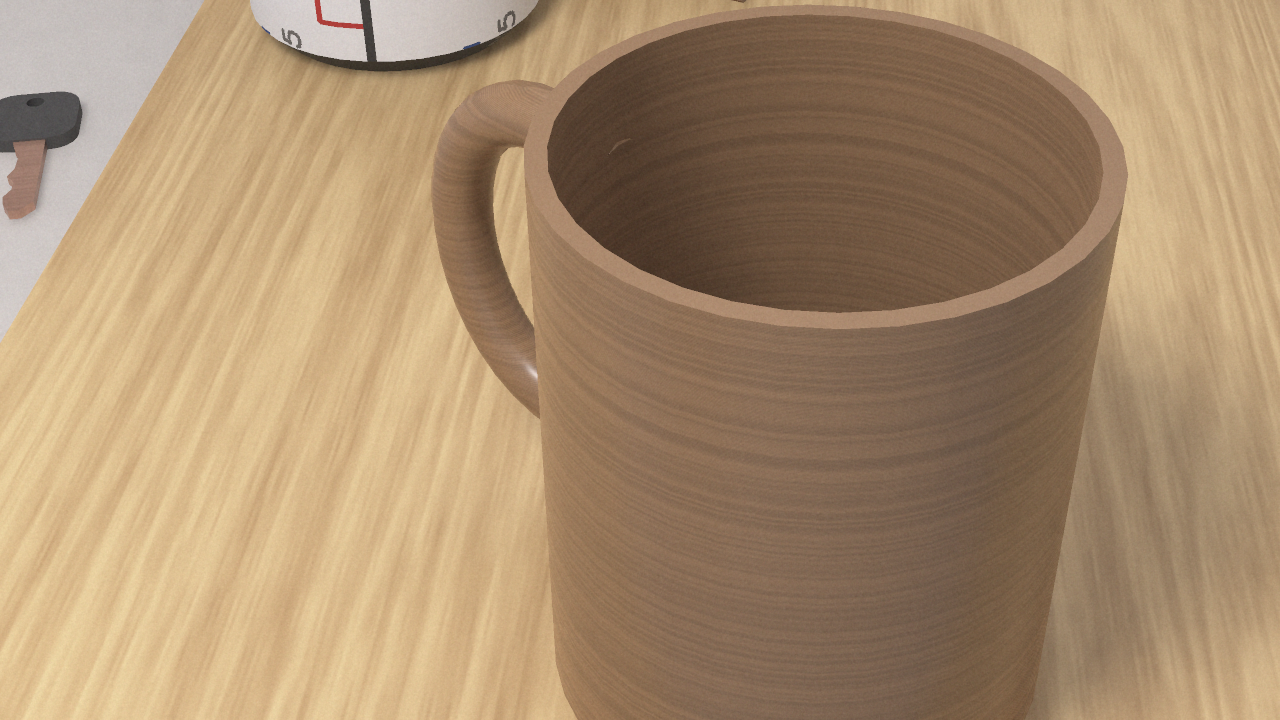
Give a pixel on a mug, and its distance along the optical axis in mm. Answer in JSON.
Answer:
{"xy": [794, 435], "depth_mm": 212}

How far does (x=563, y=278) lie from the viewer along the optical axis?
0.22 meters

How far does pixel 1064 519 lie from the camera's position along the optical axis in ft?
0.83

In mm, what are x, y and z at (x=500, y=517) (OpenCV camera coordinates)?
(-24, 27, 310)

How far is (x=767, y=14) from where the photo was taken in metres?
0.26

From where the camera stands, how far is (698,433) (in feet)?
0.71

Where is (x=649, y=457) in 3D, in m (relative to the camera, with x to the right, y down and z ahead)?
(0.001, 0.012, 0.224)

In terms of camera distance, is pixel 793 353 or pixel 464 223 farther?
pixel 464 223

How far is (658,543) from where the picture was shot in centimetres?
23.2

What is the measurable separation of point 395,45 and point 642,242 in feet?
0.54

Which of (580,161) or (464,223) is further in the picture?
(464,223)

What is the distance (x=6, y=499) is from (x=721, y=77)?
148 mm

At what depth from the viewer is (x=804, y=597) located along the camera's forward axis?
0.751 feet

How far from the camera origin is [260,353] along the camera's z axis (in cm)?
34.6

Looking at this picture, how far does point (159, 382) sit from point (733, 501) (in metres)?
0.16

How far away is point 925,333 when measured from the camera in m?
0.20

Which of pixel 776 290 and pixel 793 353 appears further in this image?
pixel 776 290
